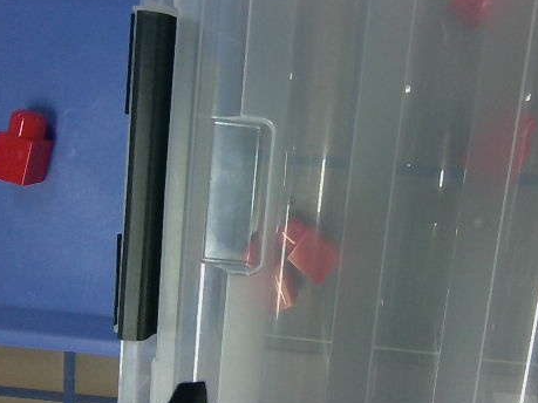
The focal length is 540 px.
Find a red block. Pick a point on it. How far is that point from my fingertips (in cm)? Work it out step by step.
Where the fingertips would meet: at (369, 389), depth: about 16.0 cm
Red block: at (21, 152), depth: about 43.2 cm
Ahead = object depth - fingertip depth = 43.2 - 16.0 = 27.2 cm
Right of the fingertips: about -25.8 cm
Down from the fingertips: about -9.0 cm
Straight-line distance = sqrt(ahead^2 + right^2 + down^2) = sqrt(27.2^2 + (-25.8)^2 + (-9.0)^2) = 38.6 cm
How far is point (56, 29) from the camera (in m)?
0.440
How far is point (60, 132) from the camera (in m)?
0.454
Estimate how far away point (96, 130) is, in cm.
45.3
